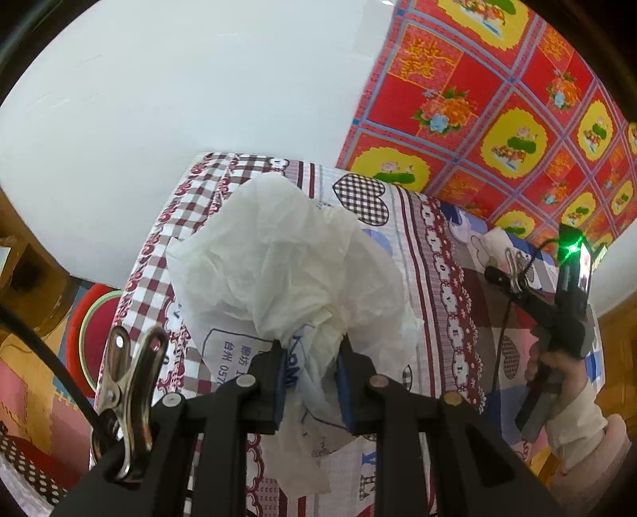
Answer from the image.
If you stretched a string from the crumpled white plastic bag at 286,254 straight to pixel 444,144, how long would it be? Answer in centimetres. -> 28.0
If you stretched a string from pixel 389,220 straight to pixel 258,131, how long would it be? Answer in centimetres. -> 19.9
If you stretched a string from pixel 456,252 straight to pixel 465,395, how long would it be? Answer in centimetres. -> 18.6
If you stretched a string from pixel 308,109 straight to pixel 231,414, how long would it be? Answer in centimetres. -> 29.4
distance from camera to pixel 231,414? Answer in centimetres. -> 6.1
